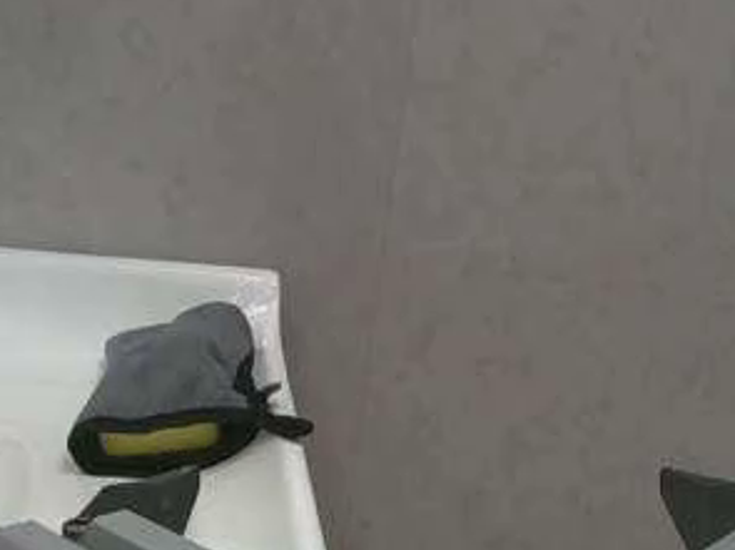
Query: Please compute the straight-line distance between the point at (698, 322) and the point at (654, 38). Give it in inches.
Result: 9.4 inches
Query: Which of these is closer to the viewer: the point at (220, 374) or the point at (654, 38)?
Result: the point at (220, 374)
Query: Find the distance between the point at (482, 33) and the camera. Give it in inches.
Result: 28.1 inches
